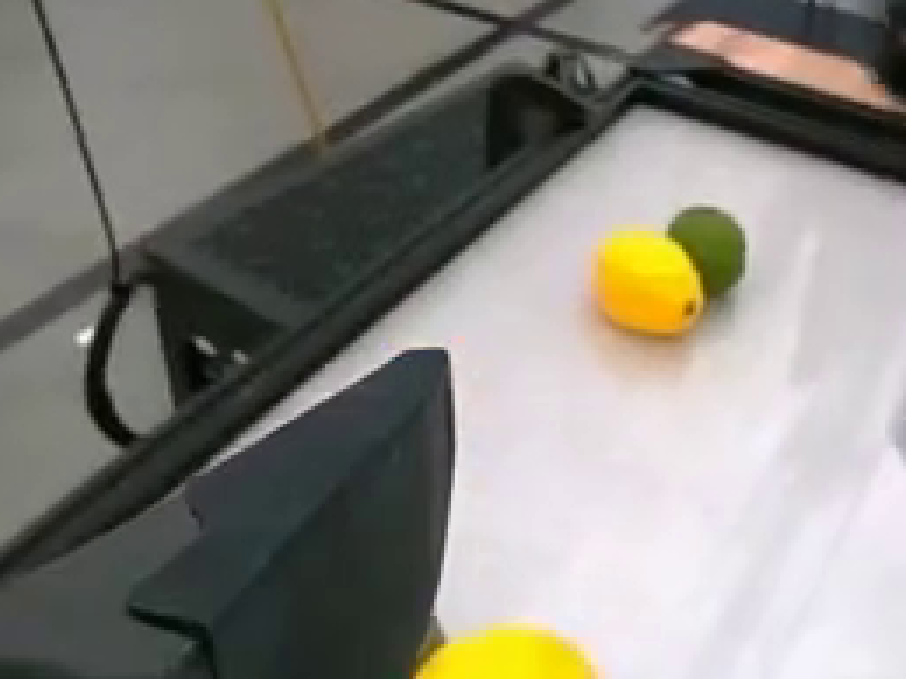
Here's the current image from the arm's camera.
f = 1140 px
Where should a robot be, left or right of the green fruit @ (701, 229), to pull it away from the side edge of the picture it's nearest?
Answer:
left
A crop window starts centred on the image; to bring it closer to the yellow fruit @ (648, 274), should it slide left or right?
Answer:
right
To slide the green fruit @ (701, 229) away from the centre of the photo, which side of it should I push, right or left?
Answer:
left
